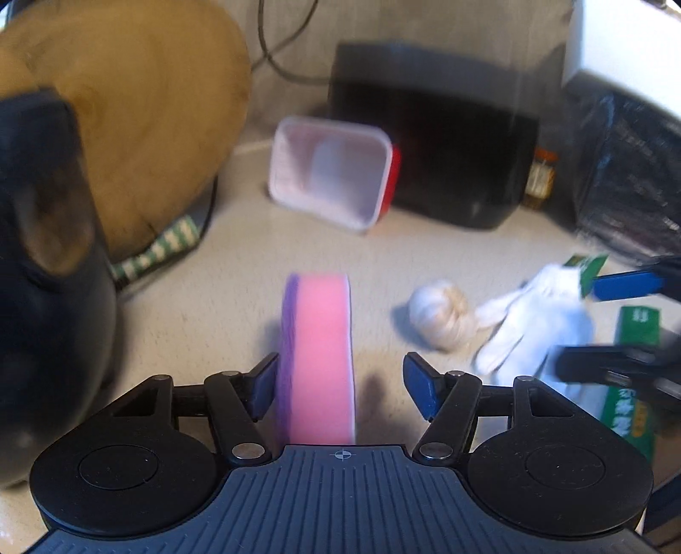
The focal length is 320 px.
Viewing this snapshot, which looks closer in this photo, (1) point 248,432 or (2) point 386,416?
(1) point 248,432

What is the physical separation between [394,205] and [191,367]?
0.337 metres

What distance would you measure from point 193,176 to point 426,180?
272mm

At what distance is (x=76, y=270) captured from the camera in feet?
0.358

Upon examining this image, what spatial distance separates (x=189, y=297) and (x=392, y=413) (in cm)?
18.8

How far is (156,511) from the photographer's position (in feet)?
0.130

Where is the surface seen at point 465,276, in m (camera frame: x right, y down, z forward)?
(0.123, -0.011, 0.311)

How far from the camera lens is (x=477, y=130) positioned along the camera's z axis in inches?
12.90

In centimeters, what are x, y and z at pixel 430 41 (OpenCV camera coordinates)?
(18.6, -52.3, 52.4)

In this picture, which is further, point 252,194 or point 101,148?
point 252,194

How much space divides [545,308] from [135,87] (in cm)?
42.4

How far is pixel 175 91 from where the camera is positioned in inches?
9.69

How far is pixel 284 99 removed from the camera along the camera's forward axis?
486 millimetres

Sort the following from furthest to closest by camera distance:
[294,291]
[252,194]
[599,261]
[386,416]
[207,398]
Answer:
[252,194] > [599,261] > [386,416] > [294,291] > [207,398]

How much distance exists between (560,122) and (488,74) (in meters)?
0.354

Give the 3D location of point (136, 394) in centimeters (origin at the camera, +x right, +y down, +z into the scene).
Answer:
(-6.2, 3.2, 7.9)

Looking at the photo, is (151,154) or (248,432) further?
(151,154)

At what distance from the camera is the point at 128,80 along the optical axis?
0.213m

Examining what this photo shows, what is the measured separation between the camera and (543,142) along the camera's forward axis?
1.671ft

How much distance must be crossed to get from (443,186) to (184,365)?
0.345 meters

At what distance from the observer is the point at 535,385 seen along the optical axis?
8.6 cm

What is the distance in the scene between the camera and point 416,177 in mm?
388

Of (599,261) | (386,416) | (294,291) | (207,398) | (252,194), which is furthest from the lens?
(252,194)
